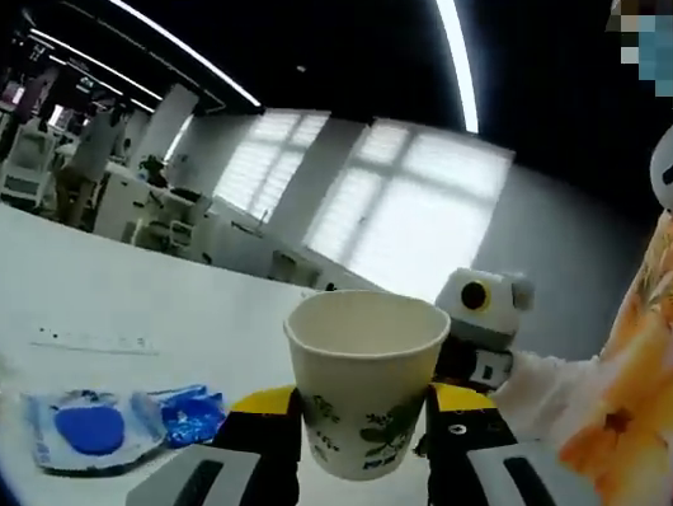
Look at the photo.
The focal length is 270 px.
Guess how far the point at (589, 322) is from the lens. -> Approximately 4.7 feet
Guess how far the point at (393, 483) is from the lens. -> Approximately 1.1 feet
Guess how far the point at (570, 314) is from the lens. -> Approximately 5.1 feet
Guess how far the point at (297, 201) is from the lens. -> Approximately 10.7 feet
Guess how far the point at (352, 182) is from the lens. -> Approximately 9.8 feet
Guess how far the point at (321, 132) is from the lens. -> Approximately 11.3 feet
